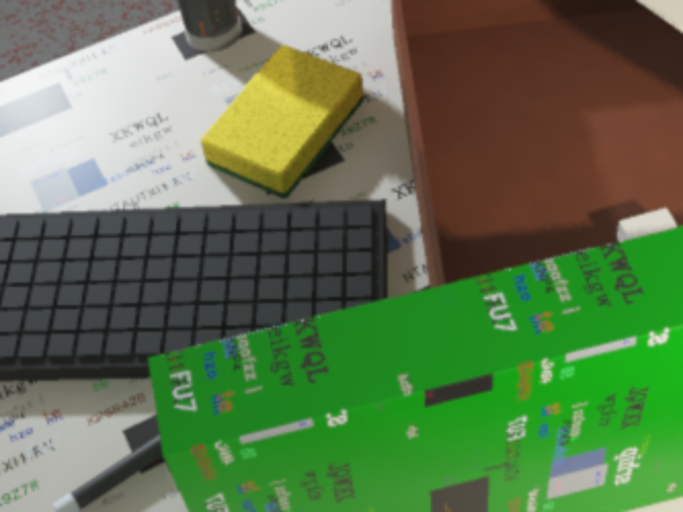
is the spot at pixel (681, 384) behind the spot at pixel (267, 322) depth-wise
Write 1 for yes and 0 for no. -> 0
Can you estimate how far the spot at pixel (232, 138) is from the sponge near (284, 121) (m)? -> 0.038 meters
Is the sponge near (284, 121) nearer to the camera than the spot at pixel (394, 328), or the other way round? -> The spot at pixel (394, 328)
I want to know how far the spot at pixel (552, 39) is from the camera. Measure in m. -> 0.872 meters
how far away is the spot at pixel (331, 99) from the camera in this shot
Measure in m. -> 0.821 meters
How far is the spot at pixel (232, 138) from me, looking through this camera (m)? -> 0.808 meters
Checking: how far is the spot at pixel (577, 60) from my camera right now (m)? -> 0.857 meters
